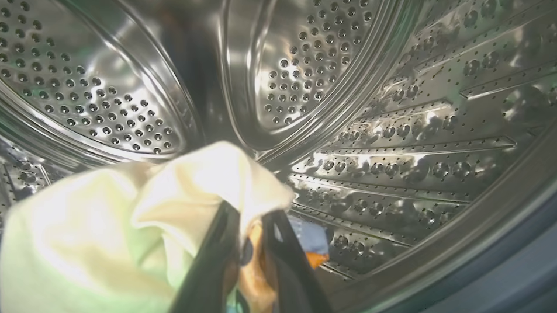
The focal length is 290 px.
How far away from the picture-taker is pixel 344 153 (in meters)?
0.35

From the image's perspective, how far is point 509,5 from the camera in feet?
0.75

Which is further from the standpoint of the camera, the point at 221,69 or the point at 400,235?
the point at 221,69

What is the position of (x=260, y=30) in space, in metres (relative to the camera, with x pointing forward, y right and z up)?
(0.327, -0.020, 0.141)

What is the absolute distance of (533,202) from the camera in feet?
0.34

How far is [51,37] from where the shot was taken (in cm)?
28.7

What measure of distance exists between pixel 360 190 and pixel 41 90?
1.235 ft

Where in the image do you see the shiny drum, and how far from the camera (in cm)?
(61, 66), 30.5 cm

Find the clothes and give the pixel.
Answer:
[107, 253]

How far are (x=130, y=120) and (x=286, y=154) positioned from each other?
212 mm

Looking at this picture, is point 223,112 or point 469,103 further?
point 223,112

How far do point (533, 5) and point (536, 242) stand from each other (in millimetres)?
200

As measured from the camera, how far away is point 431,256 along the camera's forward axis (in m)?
0.13

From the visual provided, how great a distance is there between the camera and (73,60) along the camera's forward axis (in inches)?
11.92

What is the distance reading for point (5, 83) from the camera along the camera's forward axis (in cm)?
29.8

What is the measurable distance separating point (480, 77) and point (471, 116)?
3.3cm

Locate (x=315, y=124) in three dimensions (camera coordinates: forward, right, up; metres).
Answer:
(0.401, 0.050, 0.043)

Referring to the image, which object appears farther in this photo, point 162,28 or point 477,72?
point 162,28

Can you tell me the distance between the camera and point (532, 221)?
102 millimetres
